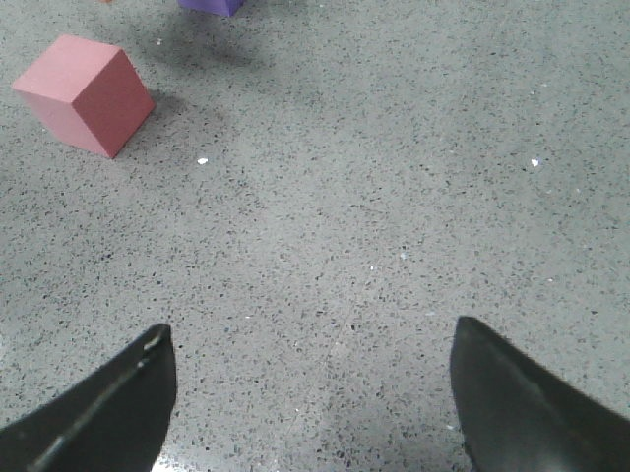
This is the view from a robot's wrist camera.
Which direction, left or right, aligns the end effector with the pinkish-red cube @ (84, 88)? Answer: Left.
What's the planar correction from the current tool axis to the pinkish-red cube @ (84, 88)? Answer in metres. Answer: 0.161 metres left and 0.041 metres up.
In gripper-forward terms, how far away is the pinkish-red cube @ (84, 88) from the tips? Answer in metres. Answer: About 0.247 metres.
